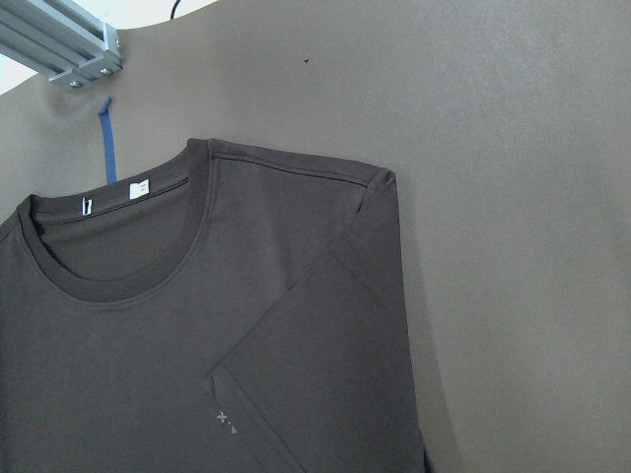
Range to the spot at pixel (485, 125), in cm? Number only. 29
please estimate depth for the spot at pixel (510, 378)
(in cm) Number only. 27
From where this photo was taken, how far away is the spot at pixel (37, 389), in cm? Number only. 38
